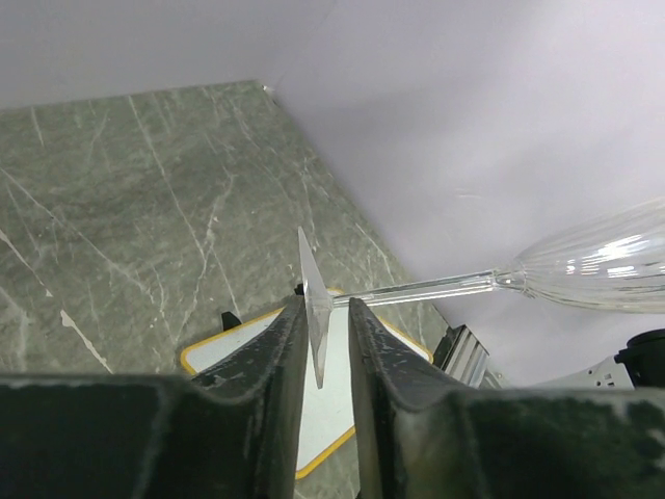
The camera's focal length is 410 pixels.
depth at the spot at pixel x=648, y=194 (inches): 26.4
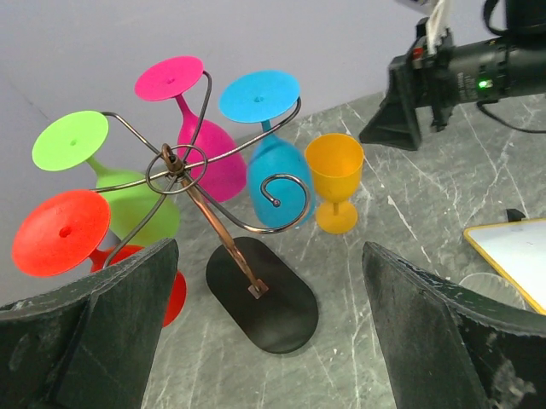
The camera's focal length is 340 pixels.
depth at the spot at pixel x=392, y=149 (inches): 26.5
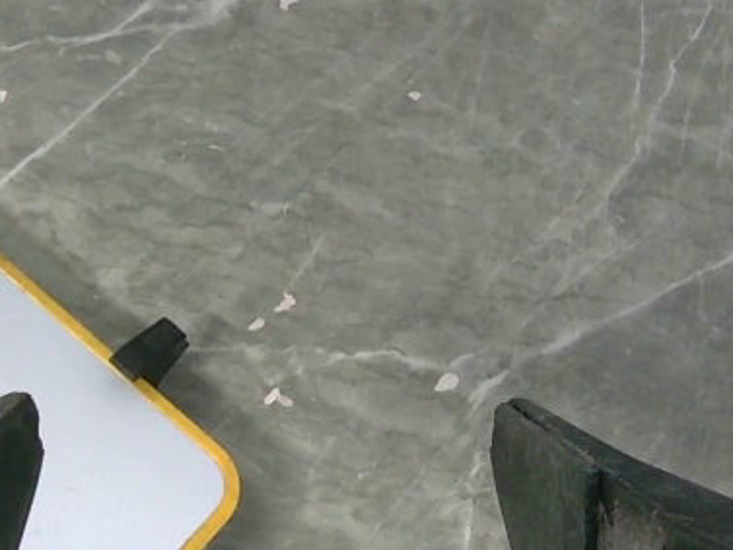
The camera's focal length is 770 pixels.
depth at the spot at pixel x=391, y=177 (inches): 13.9
